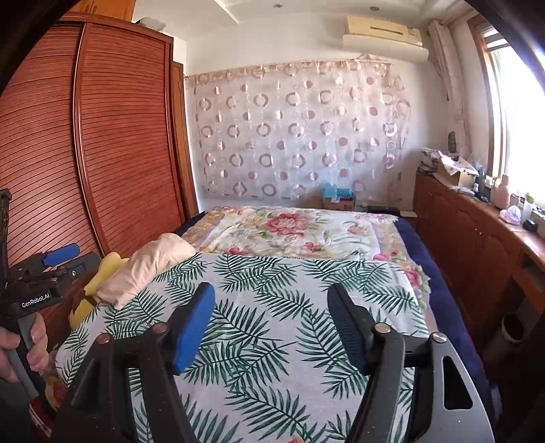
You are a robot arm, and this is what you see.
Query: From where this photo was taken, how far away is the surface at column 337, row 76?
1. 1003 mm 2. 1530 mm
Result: 2. 1530 mm
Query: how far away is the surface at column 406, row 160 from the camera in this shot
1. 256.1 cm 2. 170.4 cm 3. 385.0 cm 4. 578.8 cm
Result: 2. 170.4 cm
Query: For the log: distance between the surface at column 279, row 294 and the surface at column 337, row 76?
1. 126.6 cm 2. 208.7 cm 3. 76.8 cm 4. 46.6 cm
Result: 2. 208.7 cm
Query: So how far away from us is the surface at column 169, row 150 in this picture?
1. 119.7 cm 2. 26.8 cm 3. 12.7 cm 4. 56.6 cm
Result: 1. 119.7 cm
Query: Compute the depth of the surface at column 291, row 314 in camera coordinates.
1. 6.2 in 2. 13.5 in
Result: 2. 13.5 in
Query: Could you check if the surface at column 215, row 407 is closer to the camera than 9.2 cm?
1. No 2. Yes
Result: 1. No
